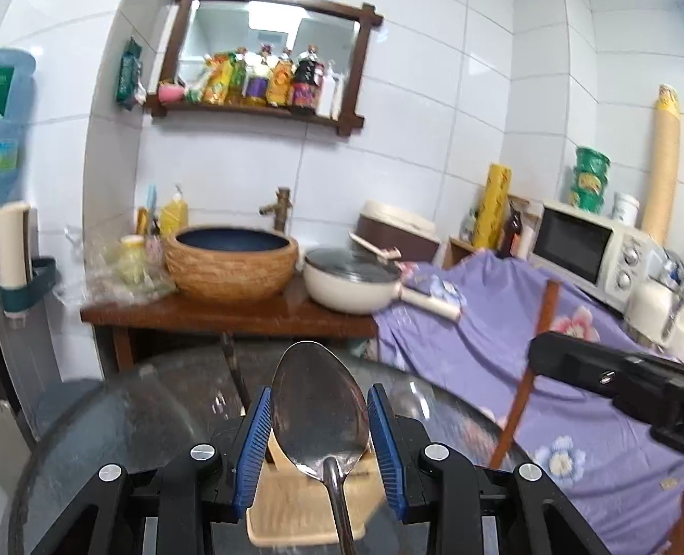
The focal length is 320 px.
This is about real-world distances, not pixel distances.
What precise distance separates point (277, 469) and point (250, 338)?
0.59 metres

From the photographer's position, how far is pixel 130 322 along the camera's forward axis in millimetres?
649

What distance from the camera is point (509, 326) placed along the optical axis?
0.87m

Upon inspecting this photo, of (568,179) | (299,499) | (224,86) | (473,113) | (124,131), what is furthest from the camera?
(473,113)

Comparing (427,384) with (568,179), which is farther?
(568,179)

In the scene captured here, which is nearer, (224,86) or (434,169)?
(224,86)

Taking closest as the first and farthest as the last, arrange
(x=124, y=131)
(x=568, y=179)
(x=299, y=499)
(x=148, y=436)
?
1. (x=299, y=499)
2. (x=148, y=436)
3. (x=124, y=131)
4. (x=568, y=179)

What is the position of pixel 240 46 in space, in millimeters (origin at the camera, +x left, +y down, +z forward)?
(339, -844, 882)

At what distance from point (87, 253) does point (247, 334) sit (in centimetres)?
48.0

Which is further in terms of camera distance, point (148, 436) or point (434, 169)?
point (434, 169)

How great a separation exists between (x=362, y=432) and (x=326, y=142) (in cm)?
112.7

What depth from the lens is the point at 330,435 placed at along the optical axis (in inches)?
4.22

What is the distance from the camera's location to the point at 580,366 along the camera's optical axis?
0.09 metres

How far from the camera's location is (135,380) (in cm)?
44.0

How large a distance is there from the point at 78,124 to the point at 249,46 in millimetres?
668

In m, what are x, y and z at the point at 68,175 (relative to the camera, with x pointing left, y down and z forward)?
(0.654, -0.276, 0.536)

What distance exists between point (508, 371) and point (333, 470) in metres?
0.80

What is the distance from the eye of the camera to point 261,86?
87.9 centimetres

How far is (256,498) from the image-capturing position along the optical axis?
0.21 m

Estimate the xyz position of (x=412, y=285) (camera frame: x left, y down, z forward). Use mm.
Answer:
(-200, 22, 893)

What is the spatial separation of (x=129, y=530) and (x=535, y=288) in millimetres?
1086

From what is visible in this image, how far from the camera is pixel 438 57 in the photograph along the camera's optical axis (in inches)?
41.91

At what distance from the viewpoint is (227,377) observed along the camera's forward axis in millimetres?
517
